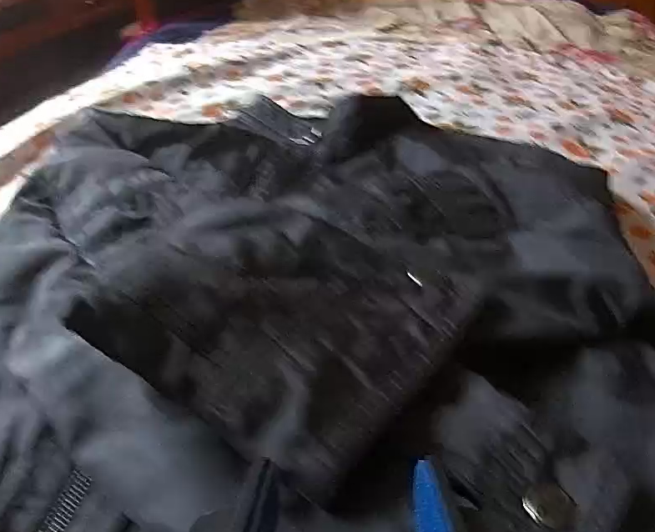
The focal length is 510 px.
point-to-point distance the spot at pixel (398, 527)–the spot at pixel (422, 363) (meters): 0.071
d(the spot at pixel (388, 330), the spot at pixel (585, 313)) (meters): 0.102
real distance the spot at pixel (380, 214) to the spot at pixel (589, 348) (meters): 0.146
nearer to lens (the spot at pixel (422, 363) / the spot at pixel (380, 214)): spot at pixel (422, 363)
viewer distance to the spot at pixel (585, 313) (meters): 0.225
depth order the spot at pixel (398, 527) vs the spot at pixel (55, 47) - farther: spot at pixel (55, 47)
